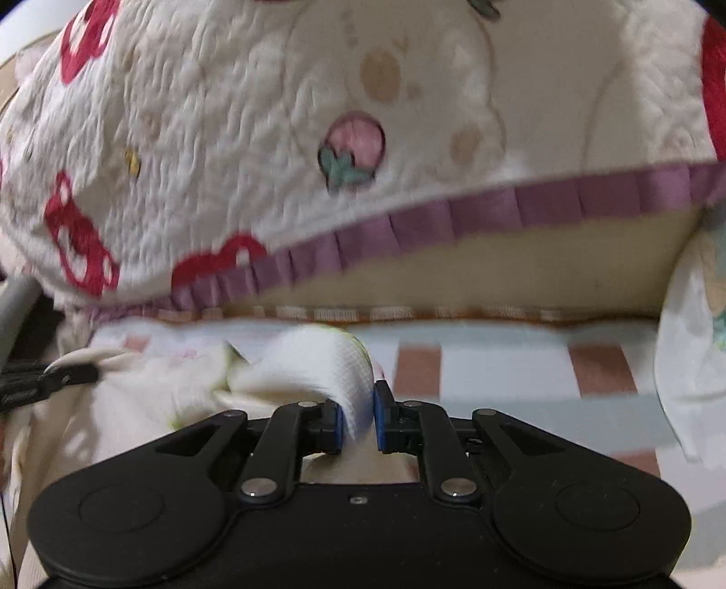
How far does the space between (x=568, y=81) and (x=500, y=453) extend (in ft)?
0.940

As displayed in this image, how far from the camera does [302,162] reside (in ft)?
0.982

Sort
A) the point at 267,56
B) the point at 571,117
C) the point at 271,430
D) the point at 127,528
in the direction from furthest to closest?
the point at 267,56, the point at 571,117, the point at 271,430, the point at 127,528

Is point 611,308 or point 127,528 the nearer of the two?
point 127,528

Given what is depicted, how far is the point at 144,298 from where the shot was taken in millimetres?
483

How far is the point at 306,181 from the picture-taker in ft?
1.022

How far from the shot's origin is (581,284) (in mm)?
308

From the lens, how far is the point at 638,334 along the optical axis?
289 millimetres

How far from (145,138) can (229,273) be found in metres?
0.208

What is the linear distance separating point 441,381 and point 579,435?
14.0cm

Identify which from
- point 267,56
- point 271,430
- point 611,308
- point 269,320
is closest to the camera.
point 271,430

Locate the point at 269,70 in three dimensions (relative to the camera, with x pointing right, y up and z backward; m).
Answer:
(-0.081, 0.223, -0.243)

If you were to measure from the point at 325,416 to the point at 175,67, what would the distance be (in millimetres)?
373

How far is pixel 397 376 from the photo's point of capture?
324mm

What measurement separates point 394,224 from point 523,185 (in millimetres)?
127

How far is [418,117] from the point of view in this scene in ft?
0.818

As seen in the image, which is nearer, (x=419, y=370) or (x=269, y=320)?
(x=419, y=370)

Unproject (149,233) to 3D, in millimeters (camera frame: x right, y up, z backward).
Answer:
(-287, 111, -395)

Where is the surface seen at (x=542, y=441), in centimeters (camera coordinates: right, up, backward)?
(4.6, -3.2, -7.3)

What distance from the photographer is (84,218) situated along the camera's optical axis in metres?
0.406

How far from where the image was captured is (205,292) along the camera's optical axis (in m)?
0.439

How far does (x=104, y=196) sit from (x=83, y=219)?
0.308 ft

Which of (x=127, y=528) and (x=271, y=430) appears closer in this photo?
(x=127, y=528)
